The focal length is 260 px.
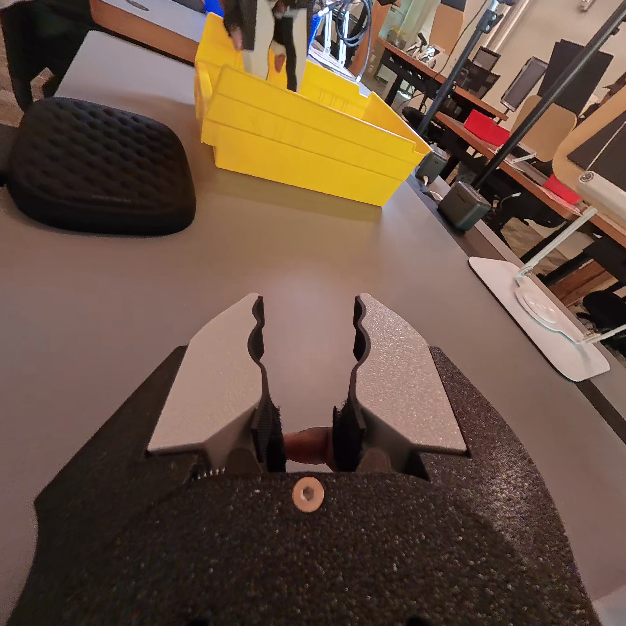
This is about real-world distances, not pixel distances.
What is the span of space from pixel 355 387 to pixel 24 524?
5.83 inches

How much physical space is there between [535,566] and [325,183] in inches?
15.70

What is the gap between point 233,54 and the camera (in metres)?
0.374

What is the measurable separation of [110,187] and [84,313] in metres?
0.109

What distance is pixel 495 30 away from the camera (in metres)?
4.145

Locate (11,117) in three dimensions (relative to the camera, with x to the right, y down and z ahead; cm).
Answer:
(-144.2, -93.5, 125.8)

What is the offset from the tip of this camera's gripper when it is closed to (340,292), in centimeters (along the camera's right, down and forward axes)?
(3.0, -1.3, 12.5)

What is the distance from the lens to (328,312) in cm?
24.6

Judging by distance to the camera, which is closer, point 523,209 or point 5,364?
point 5,364

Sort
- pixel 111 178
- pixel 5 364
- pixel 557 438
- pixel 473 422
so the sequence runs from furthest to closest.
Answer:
pixel 557 438, pixel 111 178, pixel 5 364, pixel 473 422

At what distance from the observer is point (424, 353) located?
9.0 centimetres

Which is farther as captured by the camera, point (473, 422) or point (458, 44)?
point (458, 44)

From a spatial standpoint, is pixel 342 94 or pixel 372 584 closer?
pixel 372 584

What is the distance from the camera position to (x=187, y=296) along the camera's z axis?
0.199 metres

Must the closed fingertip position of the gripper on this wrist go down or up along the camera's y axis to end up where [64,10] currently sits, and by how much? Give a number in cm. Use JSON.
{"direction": "up", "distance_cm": 65.7}

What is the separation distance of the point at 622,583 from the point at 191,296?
38.3 cm

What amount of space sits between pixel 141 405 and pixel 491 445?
90mm

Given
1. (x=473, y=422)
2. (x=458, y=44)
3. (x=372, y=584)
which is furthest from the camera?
(x=458, y=44)

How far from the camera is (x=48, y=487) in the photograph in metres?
0.115

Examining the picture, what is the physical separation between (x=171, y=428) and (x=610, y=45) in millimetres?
5760

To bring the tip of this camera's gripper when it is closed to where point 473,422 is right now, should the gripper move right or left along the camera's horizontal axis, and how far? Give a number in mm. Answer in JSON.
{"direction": "right", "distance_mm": 43}

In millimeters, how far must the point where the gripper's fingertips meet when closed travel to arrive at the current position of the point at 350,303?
127

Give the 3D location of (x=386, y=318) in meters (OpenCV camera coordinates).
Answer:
(0.030, 0.002, 0.108)

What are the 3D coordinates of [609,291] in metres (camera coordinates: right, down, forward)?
(1.738, -0.123, 1.541)

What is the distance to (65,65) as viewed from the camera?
2.166ft

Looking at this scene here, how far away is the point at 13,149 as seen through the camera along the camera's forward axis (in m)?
0.195

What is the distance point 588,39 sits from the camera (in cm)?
336.7
